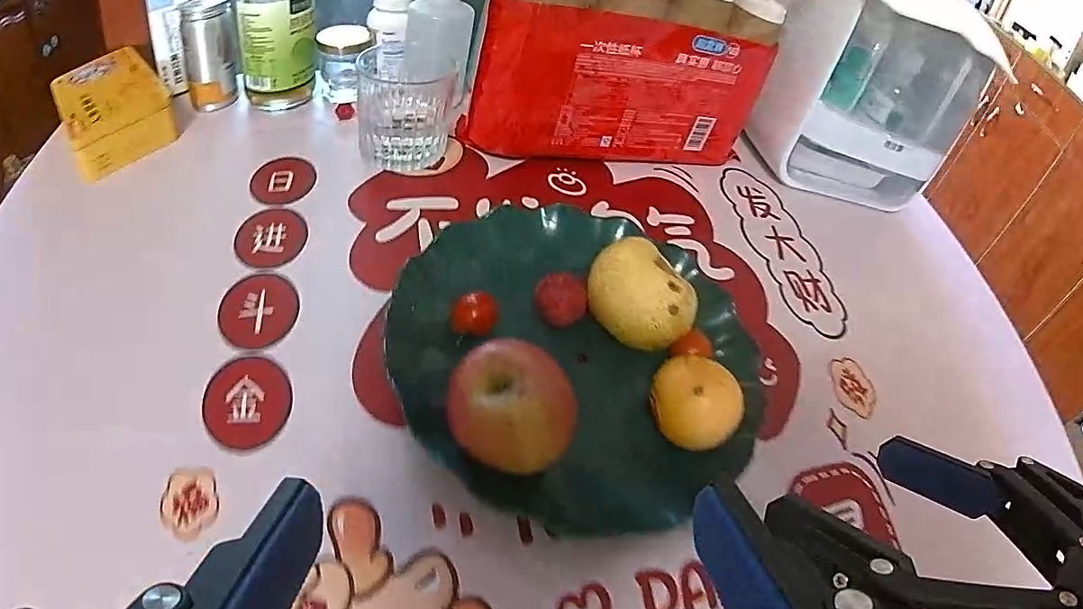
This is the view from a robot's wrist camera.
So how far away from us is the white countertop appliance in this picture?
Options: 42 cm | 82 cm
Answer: 42 cm
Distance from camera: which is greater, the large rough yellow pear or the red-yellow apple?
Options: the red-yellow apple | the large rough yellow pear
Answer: the large rough yellow pear
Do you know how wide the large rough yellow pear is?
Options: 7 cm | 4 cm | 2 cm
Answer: 7 cm
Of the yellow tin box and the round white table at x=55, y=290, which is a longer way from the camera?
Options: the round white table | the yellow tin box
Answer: the yellow tin box
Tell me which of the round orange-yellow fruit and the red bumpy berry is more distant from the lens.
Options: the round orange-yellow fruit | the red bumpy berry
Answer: the red bumpy berry
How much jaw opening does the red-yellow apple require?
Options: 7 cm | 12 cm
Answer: 7 cm
